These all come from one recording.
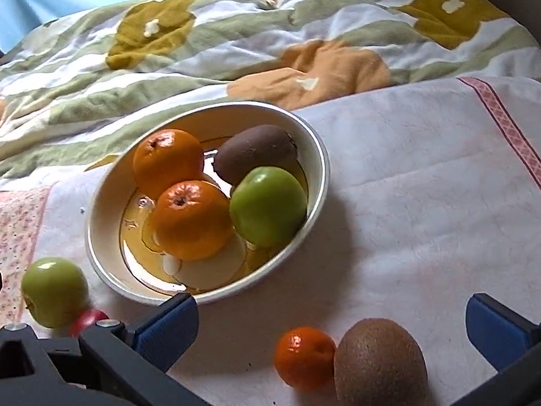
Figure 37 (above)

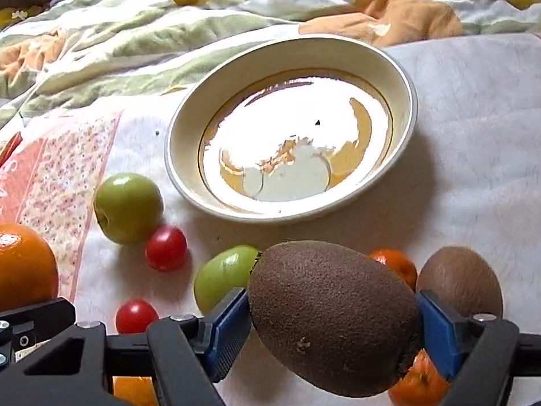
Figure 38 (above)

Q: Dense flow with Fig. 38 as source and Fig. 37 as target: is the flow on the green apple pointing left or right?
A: Right
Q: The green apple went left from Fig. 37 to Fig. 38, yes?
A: Yes
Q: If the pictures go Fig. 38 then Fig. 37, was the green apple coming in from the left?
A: Yes
